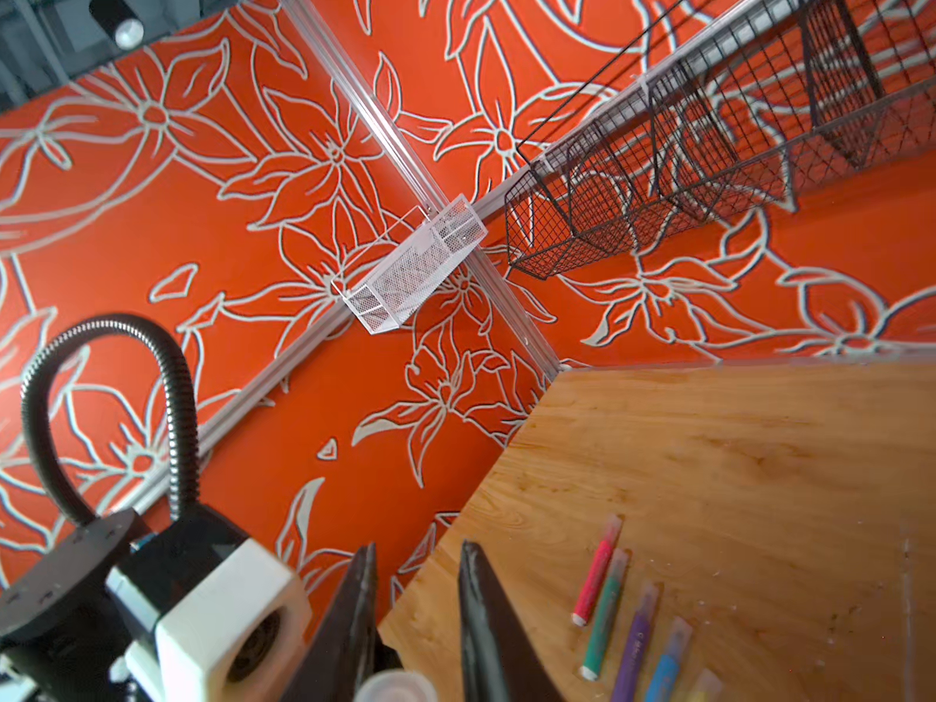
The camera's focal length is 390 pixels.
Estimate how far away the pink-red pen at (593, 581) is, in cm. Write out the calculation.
Actual size ≈ 13.5 cm
Edge pixels: (577, 625), (618, 516)
Apparent size = √((618 − 577)² + (625 − 516)²) = 116 px
Depth = focal length × actual size ÷ apparent size = 390 × 13.5 ÷ 116 = 45.4 cm
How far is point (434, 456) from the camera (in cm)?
80.8
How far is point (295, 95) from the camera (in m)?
0.753
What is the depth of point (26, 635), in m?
0.143
